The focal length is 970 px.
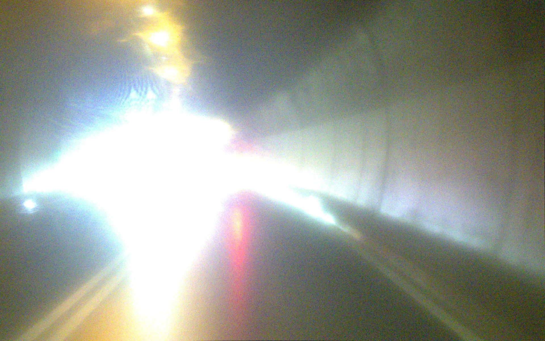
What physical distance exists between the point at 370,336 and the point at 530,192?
15.2 ft

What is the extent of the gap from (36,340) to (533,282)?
18.2 feet

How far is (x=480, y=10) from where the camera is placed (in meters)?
14.1

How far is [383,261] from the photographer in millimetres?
13866

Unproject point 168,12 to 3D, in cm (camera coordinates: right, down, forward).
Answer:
(-248, -370, 2355)

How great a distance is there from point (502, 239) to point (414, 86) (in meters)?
8.15

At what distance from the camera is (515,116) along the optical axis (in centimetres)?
1324

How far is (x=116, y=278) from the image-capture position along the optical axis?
11.4m

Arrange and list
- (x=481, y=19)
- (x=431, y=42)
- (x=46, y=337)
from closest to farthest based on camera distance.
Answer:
1. (x=46, y=337)
2. (x=481, y=19)
3. (x=431, y=42)

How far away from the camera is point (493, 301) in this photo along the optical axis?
933cm

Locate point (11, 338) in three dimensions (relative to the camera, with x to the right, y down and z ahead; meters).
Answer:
(-2.08, 1.37, 7.81)

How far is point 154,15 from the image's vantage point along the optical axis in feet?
77.2

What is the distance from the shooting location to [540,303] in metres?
9.42

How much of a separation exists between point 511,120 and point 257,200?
1725cm

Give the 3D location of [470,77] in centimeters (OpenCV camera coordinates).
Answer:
(322, -144, 1570)

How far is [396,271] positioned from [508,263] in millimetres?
1451

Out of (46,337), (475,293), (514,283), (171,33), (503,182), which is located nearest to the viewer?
(46,337)

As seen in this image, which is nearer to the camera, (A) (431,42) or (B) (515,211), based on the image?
(B) (515,211)

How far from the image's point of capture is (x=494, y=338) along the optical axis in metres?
8.01

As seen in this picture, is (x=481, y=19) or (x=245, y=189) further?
(x=245, y=189)

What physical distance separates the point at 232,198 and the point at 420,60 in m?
12.1

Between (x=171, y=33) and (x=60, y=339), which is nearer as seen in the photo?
(x=60, y=339)

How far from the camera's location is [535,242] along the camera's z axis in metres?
11.6
